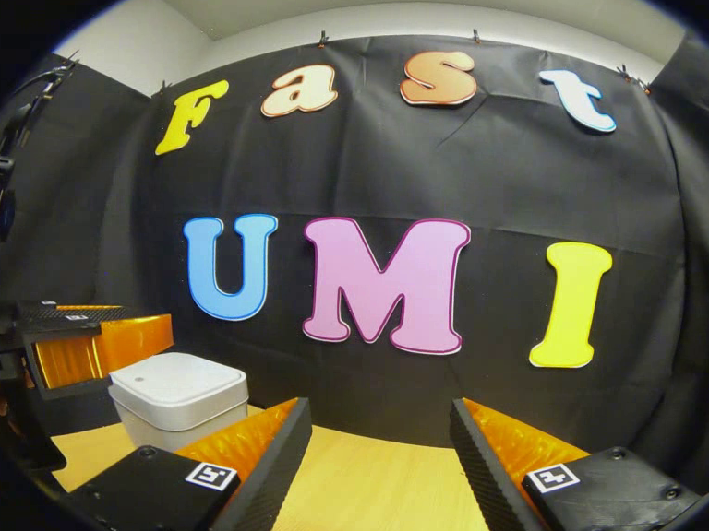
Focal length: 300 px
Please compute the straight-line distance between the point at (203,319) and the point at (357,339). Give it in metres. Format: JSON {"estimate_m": 0.454}
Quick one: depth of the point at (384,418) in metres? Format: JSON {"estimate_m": 0.613}
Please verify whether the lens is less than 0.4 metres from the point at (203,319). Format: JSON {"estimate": false}
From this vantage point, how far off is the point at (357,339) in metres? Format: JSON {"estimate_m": 0.606}
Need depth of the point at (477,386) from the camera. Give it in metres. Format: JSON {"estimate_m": 0.537}
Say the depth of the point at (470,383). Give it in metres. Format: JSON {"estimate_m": 0.541}
